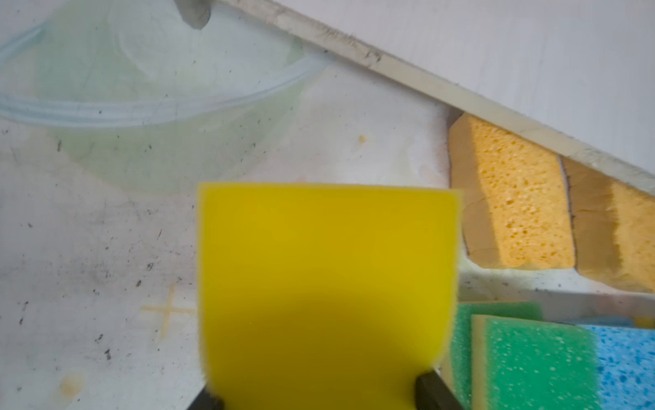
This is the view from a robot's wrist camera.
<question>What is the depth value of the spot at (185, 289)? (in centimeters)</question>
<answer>I'd say 18.4 centimeters.</answer>
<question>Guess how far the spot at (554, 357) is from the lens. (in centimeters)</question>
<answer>The depth is 16.3 centimeters.</answer>
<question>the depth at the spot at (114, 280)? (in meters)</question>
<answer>Estimated at 0.180 meters.</answer>
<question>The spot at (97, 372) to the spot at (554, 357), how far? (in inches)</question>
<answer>Approximately 10.7 inches.</answer>
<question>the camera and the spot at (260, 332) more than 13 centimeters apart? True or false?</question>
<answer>False</answer>
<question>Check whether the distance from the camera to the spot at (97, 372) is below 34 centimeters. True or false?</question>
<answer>True</answer>
